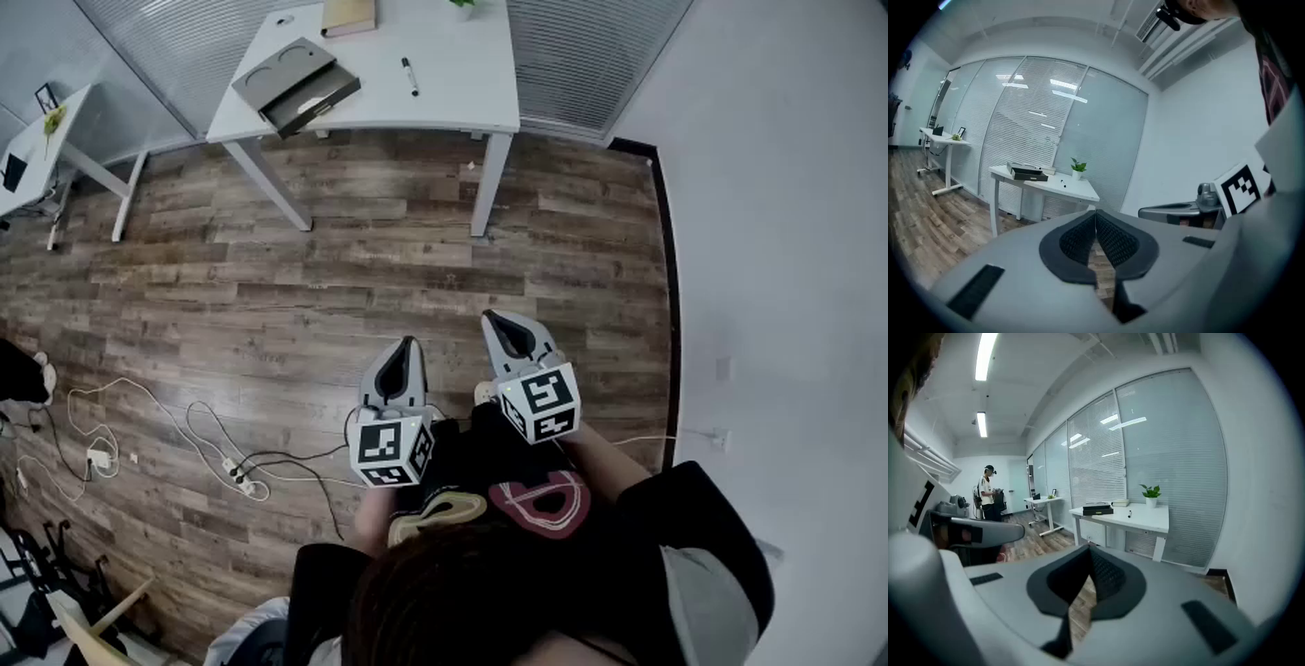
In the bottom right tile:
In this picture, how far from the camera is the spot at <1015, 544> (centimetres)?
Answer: Approx. 152.3 cm.
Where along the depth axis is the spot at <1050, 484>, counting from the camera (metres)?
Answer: Approx. 2.472 m.
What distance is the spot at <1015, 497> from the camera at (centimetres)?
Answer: Approx. 357.0 cm.
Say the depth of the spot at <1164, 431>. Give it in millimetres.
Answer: Approx. 752 mm.
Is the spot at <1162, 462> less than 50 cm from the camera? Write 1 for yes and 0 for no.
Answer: 0
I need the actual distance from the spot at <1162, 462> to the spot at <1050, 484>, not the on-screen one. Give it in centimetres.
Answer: Approx. 243.2 cm.
